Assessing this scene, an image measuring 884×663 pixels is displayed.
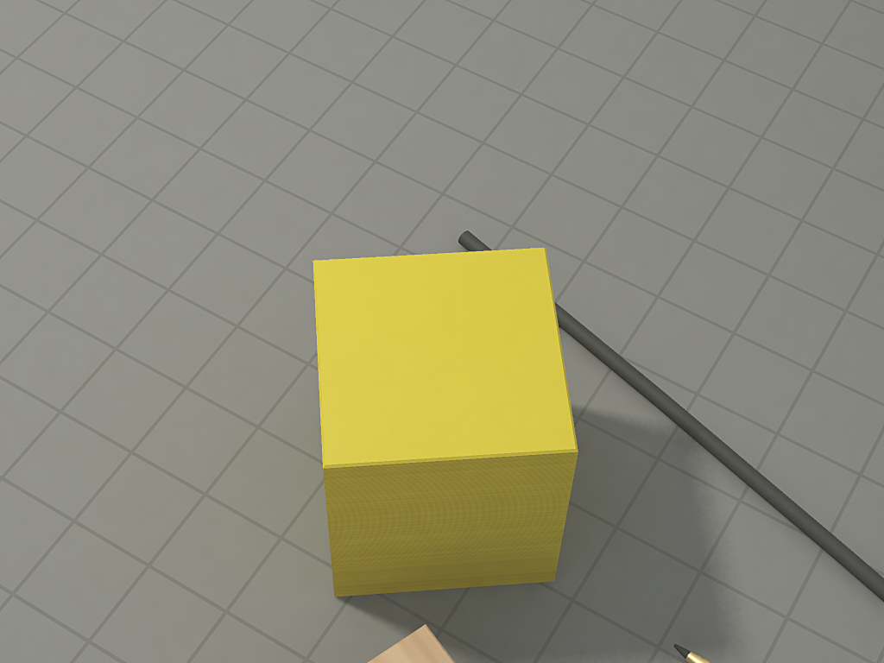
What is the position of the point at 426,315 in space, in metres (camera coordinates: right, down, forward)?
(-0.004, -0.004, 0.353)

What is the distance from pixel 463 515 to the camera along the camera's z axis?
354 millimetres

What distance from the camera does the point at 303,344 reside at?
42.8 cm

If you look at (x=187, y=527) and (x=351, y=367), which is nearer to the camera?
(x=351, y=367)

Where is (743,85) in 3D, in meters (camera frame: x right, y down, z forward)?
(0.097, -0.079, 0.489)

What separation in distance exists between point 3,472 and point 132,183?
103mm

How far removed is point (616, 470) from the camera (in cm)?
40.7

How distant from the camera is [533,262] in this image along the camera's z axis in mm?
363

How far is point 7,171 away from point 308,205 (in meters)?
0.09

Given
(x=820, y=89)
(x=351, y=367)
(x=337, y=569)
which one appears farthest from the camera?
(x=820, y=89)

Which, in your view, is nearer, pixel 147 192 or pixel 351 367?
pixel 351 367

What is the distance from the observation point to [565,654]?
1.237ft

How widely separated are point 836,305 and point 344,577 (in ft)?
0.55

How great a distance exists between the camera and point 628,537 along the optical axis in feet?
1.30

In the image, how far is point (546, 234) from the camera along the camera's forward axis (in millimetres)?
452

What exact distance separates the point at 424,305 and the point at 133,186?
0.14 metres

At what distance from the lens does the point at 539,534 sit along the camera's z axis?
0.36 m

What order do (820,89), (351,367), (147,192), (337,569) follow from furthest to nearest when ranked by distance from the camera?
1. (820,89)
2. (147,192)
3. (337,569)
4. (351,367)

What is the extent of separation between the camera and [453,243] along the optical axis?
1.475ft

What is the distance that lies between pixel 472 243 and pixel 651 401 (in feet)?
0.23

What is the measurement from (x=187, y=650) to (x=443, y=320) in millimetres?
105

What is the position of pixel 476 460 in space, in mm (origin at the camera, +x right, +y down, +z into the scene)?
(8, 28, 333)

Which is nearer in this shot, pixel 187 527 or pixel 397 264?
pixel 397 264
